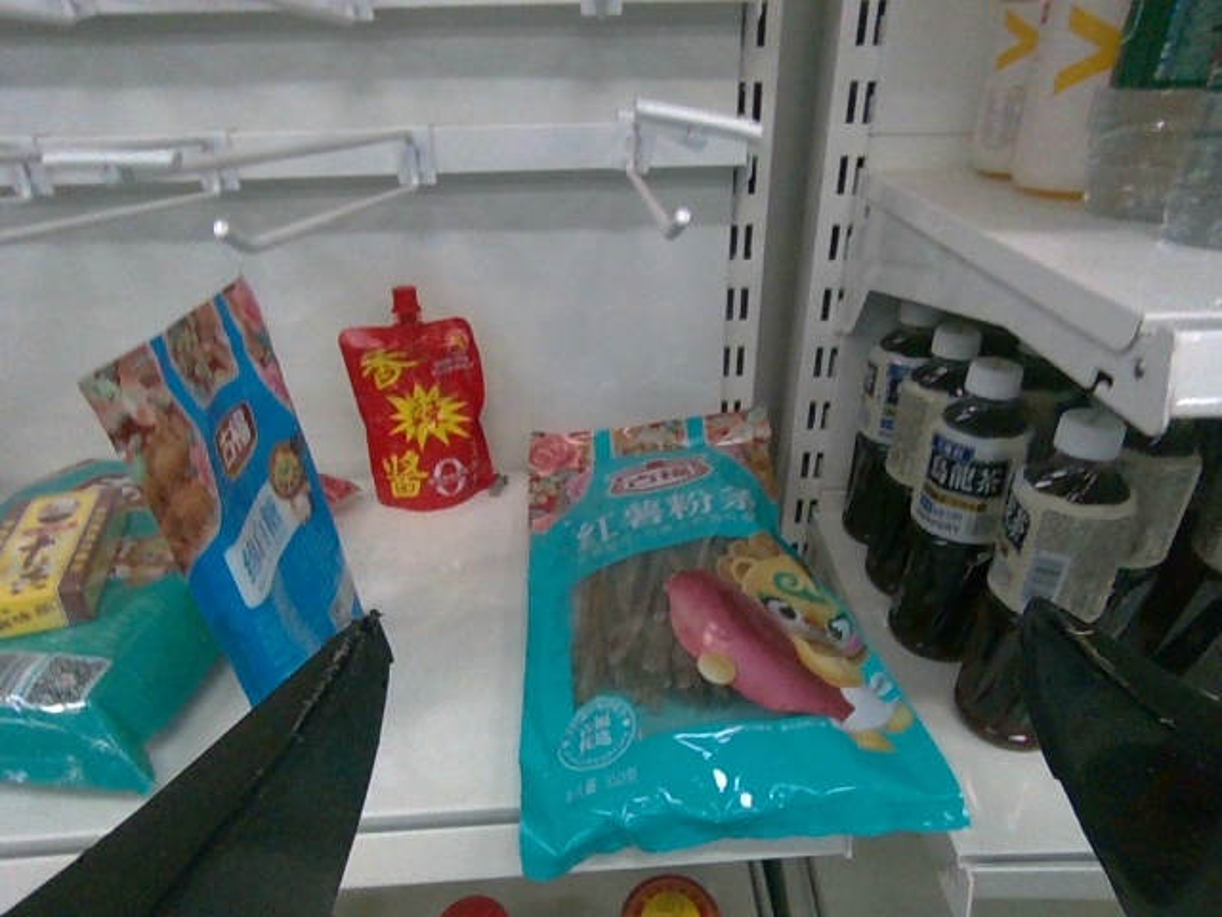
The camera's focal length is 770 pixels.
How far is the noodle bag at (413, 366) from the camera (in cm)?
60.5
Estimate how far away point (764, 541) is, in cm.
49.1
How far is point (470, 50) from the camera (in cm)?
51.0
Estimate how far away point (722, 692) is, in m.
0.385
